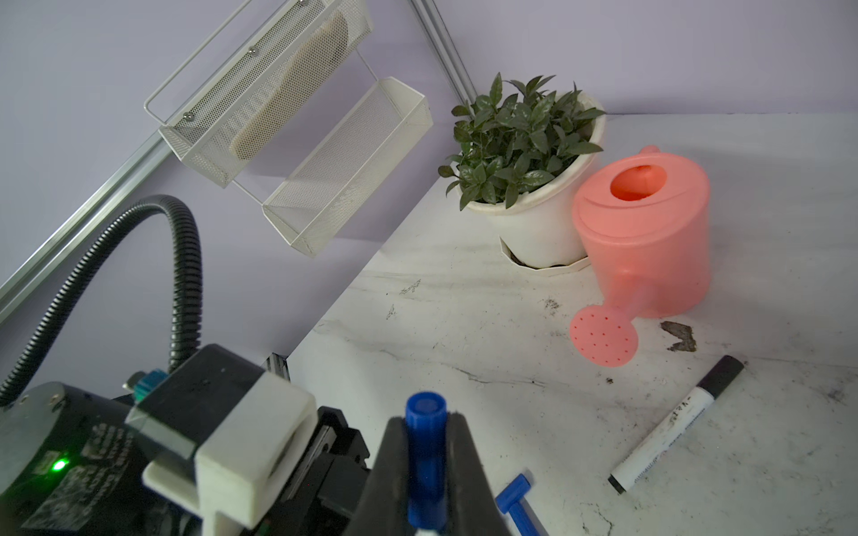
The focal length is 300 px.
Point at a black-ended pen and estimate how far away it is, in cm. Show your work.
Location: (728, 367)
Edges: (614, 487), (737, 360)
Size in the image = √((737 − 614)² + (487 − 360)²) = 177 px
Physical size ≈ 13.7 cm
Depth = focal length × physical size ÷ size in the image = 300 × 13.7 ÷ 177 = 23.2 cm
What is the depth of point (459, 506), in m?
0.061
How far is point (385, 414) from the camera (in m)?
0.425
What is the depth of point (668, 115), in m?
0.420
